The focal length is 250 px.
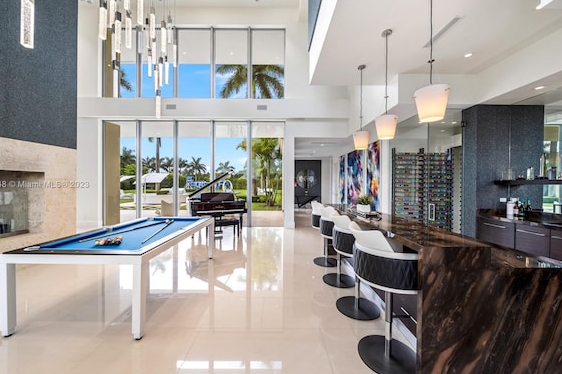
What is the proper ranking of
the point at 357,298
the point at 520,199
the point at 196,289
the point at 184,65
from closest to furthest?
the point at 357,298
the point at 196,289
the point at 520,199
the point at 184,65

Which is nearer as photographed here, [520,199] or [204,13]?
[520,199]

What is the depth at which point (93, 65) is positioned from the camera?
8130mm

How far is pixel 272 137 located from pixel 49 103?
551 cm

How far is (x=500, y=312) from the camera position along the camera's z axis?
1.66 meters

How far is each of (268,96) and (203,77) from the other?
2.19m

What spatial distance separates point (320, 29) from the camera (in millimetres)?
3610

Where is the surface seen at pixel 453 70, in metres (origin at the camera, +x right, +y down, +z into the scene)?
(2.86, -1.94, 4.21)

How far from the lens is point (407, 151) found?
5970 millimetres

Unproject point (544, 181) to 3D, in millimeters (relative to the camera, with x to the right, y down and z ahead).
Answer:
(3893, -84, 3760)

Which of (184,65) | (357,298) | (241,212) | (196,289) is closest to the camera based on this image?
(357,298)

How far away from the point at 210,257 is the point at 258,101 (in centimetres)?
506

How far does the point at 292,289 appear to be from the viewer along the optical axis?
3573 mm

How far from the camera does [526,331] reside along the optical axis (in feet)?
5.38

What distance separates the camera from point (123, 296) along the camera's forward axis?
339 centimetres

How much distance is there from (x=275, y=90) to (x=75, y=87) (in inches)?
206

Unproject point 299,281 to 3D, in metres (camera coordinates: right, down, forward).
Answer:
(0.28, 1.42, 3.85)

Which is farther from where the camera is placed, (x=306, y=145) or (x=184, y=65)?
(x=306, y=145)

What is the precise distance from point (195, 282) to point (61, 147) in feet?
12.7

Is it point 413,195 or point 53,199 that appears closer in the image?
point 53,199

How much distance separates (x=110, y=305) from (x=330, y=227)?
3042 mm

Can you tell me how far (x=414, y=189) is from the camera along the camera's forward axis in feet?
19.4

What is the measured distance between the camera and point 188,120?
26.9 feet
